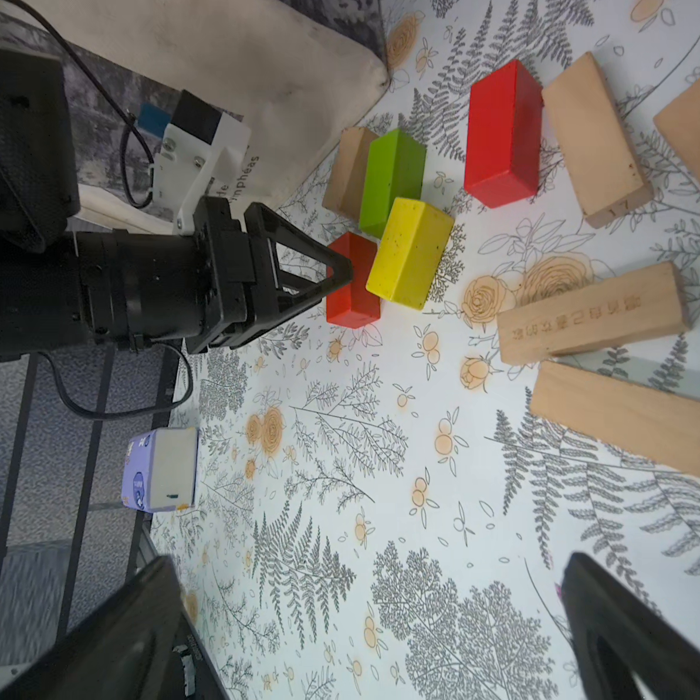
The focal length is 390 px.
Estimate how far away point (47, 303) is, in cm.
18.8
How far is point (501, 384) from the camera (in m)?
0.212
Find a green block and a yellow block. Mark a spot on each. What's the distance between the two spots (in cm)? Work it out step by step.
Green block: at (396, 155), depth: about 26.4 cm
Yellow block: at (416, 234), depth: about 24.0 cm
Difference across the image: about 5.7 cm
Depth difference = 26.4 - 24.0 = 2.4 cm
Total distance = sqrt(difference across the image^2 + depth difference^2) = sqrt(5.7^2 + 2.4^2) = 6.2 cm
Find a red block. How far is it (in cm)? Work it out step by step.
Position in the image: (506, 102)
Opposite edges: (468, 131), (540, 135)
Span in pixels = sqrt((540 - 468)^2 + (135 - 131)^2) = 72 px
Real span: about 3.7 cm
Distance = focal length * real span / span in pixels = 390 * 3.7 / 72 = 20.0 cm
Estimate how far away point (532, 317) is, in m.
0.189
